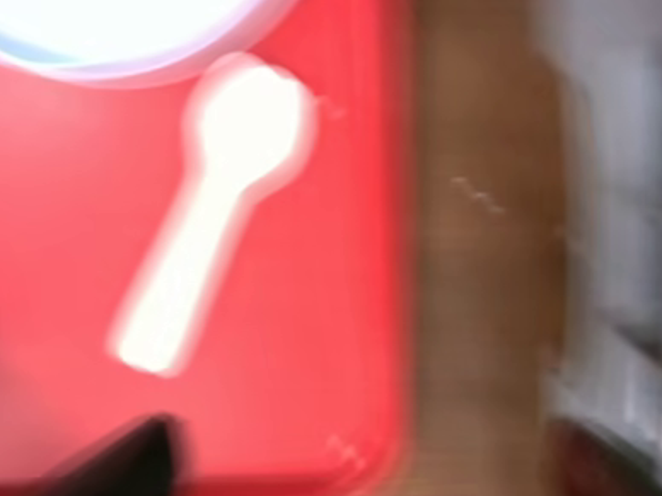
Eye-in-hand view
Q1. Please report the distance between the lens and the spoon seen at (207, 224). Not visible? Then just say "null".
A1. 0.261 m.

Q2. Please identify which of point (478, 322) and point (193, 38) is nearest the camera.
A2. Point (193, 38).

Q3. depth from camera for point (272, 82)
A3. 0.240 m.

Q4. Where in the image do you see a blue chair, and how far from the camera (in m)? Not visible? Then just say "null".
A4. null

